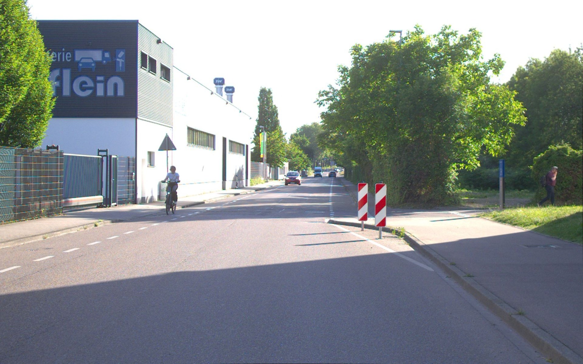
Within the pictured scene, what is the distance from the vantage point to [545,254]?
1857 cm

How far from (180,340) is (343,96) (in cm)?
4127

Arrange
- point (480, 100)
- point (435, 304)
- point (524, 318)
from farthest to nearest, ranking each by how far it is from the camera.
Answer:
point (480, 100) → point (435, 304) → point (524, 318)

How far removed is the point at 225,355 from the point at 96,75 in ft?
129

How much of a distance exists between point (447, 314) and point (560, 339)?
2.49 meters

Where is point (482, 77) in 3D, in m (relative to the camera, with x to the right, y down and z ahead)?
(9.34, -4.86, 50.54)

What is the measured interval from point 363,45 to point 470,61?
17.3ft

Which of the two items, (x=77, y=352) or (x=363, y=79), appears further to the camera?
(x=363, y=79)

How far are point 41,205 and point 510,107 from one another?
1068 inches

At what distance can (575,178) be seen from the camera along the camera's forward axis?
4506cm

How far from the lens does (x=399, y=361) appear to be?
8.67 metres

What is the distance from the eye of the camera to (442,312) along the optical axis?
1175cm

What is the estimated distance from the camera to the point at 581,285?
13568 millimetres

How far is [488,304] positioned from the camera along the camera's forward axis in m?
12.5

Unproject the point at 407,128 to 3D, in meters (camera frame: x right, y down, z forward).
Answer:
(5.52, -2.35, 48.91)

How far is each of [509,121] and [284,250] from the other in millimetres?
31306

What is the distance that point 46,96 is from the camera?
3131 centimetres

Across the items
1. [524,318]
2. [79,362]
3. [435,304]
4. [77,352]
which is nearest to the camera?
[79,362]

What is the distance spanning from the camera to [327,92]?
164 feet

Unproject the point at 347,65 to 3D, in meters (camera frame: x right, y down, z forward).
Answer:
(2.83, -5.45, 50.55)

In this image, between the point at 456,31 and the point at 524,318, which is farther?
the point at 456,31

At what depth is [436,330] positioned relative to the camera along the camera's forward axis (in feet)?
34.2

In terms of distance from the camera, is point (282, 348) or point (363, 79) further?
point (363, 79)
